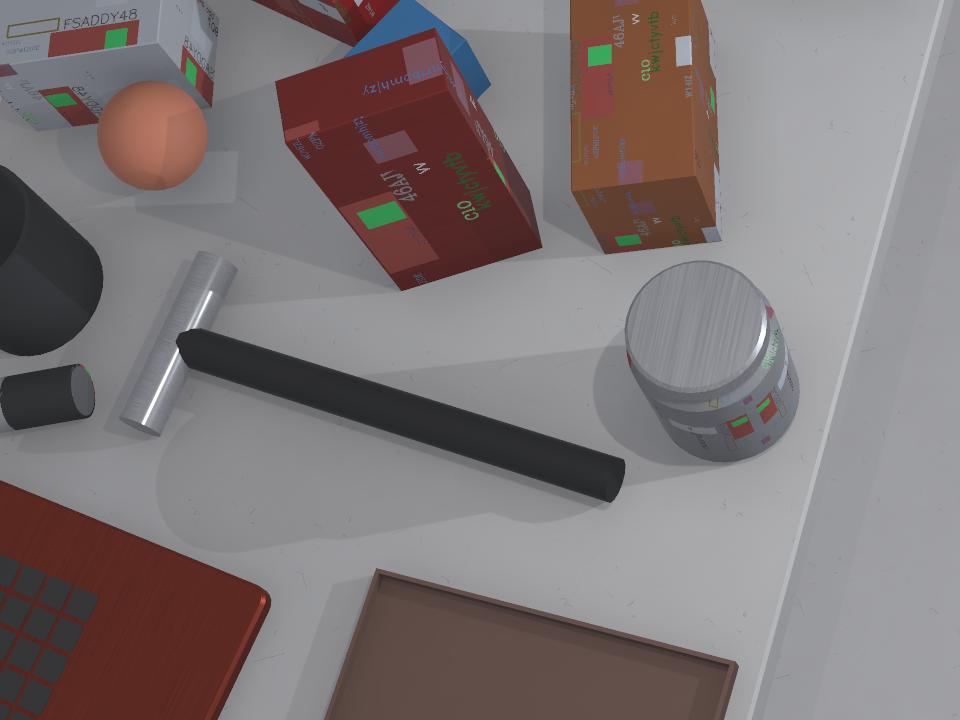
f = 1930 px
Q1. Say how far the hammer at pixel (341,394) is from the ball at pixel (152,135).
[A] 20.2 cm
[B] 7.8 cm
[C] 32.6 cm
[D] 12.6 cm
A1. [A] 20.2 cm

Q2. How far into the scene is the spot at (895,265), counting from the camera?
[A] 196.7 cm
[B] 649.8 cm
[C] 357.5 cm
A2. [A] 196.7 cm

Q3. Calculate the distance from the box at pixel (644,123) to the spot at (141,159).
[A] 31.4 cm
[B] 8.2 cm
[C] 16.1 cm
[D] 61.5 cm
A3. [A] 31.4 cm

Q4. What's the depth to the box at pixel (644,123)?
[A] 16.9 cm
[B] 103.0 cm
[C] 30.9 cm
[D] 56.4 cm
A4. [B] 103.0 cm

